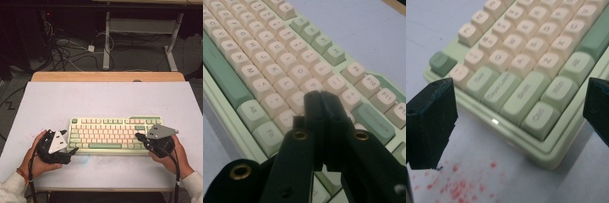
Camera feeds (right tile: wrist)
Is the keyboard seen at (551, 54) out past 0.3 m from the camera?

No.

Is point (457, 26) out past 0.1 m from the camera?

Yes.

Is point (528, 21) out past 0.11 m from the camera?

Yes.

Is point (446, 161) out past 0.12 m from the camera?

Yes.

Is point (502, 68) out past 0.32 m from the camera?

No.

